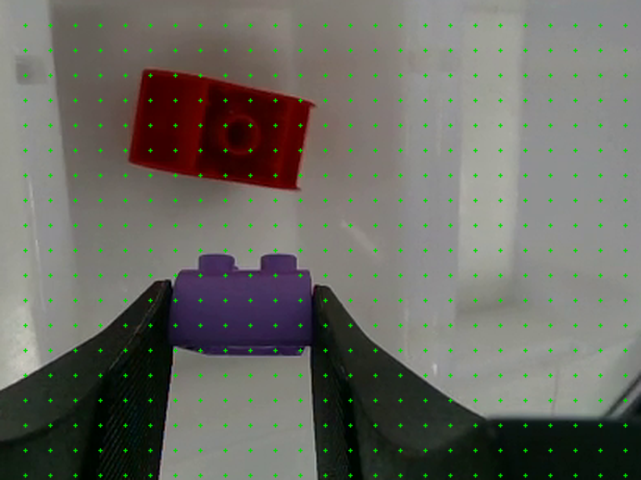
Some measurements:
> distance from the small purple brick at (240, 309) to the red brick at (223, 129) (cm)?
8.4
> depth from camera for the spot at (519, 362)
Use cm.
29.1
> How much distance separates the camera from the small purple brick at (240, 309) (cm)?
13.9
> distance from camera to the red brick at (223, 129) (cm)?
20.4
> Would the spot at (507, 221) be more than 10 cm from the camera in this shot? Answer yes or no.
Yes
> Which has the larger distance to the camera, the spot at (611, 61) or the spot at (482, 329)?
spot at (482, 329)
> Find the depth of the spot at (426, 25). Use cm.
18.9
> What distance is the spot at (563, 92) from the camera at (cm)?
28.7
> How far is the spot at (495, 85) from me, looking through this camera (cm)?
30.2
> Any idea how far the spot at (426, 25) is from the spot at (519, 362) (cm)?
16.5
